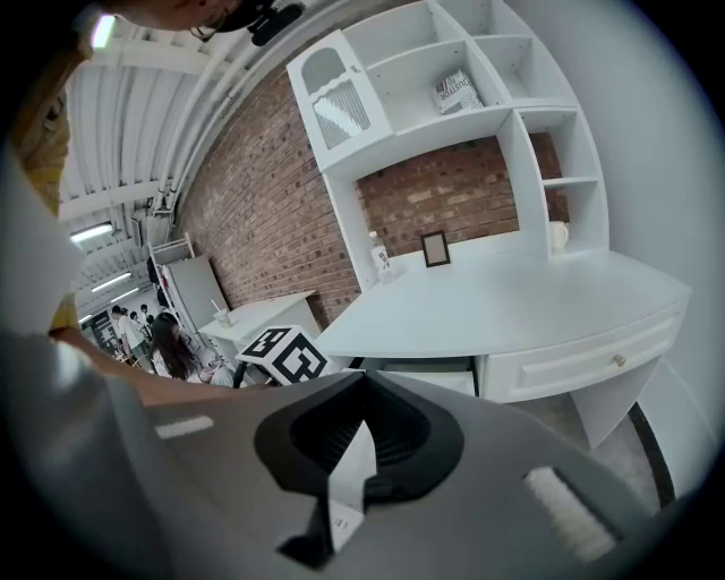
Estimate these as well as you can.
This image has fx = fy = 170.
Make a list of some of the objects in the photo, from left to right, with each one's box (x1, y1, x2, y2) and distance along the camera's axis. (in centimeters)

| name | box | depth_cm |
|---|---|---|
| white cup | [214, 309, 232, 329] | 88.1 |
| clear plastic bottle | [369, 231, 394, 284] | 69.6 |
| white cabinet | [390, 372, 475, 396] | 31.5 |

